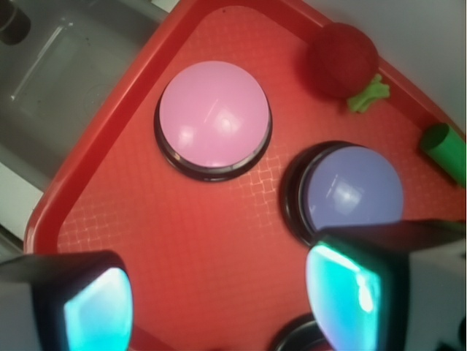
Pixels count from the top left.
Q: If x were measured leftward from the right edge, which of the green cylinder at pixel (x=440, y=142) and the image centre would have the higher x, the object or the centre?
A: The centre
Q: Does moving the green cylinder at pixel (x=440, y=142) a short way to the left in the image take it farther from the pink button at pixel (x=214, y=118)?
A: No
